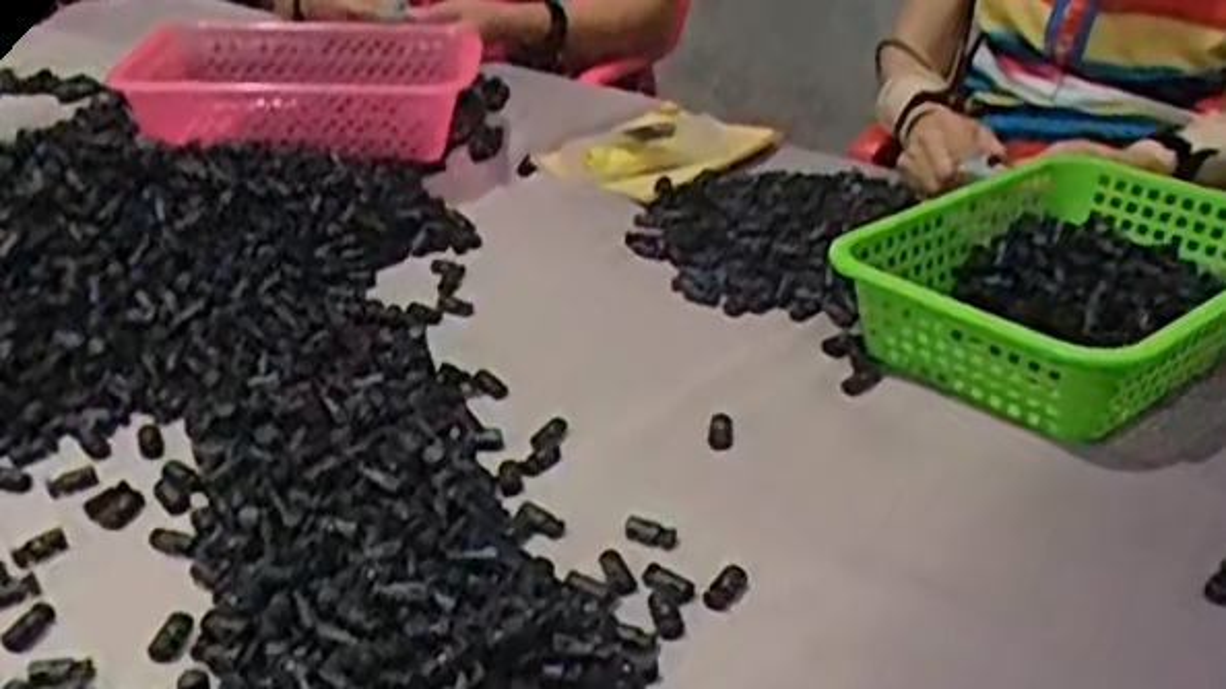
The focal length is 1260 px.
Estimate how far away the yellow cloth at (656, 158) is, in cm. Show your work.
Edge pixels: (535, 162), (780, 134)
Physical size: about 22.7 cm
Apparent size = sqrt((780 - 535)^2 + (162 - 134)^2) = 247 px
Distance = focal length * physical size / apparent size = 1260 * 22.7 / 247 = 115.8 cm
